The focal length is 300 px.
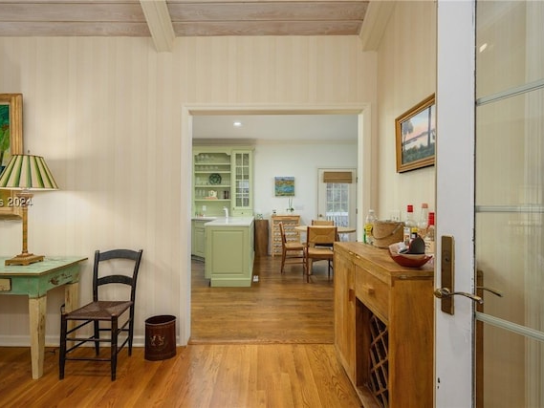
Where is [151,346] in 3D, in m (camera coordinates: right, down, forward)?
(-0.97, 1.14, 2.40)

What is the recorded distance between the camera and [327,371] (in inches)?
88.8

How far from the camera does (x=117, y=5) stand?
2.37 metres

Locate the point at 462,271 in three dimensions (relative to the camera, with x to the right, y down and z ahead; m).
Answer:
(0.65, 0.23, 1.05)

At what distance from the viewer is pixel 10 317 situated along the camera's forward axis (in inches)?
102

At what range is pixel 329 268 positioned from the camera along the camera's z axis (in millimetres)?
5059

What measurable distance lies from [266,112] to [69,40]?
1826 mm

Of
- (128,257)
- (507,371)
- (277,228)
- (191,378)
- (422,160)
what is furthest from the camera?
(277,228)

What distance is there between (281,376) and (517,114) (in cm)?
207

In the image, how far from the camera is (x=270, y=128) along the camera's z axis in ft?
19.6

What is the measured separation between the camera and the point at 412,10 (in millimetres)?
1991

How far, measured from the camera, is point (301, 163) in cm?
716

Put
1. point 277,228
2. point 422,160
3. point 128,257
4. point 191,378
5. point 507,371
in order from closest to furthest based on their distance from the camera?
point 507,371 < point 422,160 < point 191,378 < point 128,257 < point 277,228

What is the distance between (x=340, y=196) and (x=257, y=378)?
18.3 ft

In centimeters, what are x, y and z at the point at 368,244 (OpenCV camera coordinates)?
(70, 29, 222)

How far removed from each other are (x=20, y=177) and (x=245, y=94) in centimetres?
186

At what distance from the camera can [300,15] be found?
2.47 m

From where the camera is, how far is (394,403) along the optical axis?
4.40ft

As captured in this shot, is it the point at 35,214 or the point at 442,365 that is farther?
the point at 35,214

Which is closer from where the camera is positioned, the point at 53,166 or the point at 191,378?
the point at 191,378

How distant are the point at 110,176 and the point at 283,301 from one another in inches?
96.8

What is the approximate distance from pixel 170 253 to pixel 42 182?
1126 mm

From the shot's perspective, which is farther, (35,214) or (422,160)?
(35,214)
